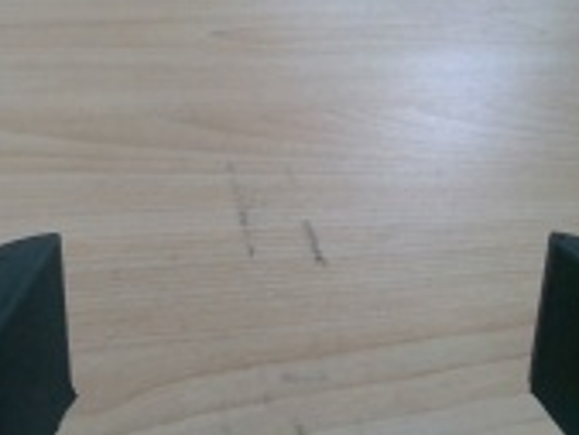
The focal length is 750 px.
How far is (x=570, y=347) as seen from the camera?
9.8 cm

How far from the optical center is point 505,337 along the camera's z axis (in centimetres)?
23.2

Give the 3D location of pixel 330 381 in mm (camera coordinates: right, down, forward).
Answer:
(11, 47, 211)

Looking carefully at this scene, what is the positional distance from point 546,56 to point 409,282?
16.2 cm

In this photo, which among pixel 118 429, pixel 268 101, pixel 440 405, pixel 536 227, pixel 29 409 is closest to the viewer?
pixel 29 409

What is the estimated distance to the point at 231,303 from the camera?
223 mm

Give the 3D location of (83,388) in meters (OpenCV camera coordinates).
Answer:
(-0.056, 0.046, 0.195)

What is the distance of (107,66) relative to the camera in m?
0.29

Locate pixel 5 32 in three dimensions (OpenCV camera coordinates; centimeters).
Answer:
(-11.6, -7.5, 29.7)

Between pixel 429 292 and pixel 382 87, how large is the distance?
105 millimetres

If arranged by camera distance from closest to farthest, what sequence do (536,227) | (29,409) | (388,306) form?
1. (29,409)
2. (388,306)
3. (536,227)

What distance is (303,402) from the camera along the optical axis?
0.20 meters

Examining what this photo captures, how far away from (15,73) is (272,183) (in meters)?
0.11

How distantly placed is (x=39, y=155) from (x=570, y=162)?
0.20m

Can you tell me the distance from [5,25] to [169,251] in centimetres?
13.7

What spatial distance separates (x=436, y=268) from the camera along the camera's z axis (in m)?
0.25

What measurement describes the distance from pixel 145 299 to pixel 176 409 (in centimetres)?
3.7

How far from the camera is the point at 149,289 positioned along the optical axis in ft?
0.73

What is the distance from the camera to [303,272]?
0.24 metres

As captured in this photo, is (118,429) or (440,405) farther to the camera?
(440,405)

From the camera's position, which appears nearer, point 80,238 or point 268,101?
point 80,238

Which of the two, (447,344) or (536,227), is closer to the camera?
(447,344)

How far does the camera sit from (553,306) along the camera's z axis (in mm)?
104
